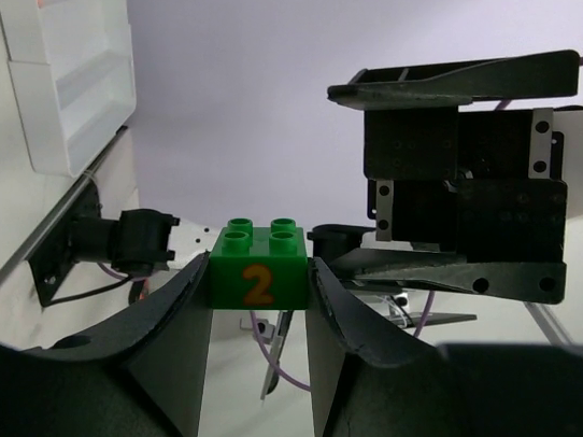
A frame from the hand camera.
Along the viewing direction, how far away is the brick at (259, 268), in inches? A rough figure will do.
5
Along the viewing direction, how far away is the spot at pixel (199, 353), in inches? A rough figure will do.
5
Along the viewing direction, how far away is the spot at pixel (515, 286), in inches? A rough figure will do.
8
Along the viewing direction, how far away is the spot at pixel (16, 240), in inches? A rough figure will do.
18
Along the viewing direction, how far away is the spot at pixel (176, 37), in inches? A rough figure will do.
27
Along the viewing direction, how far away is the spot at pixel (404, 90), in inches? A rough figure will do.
7
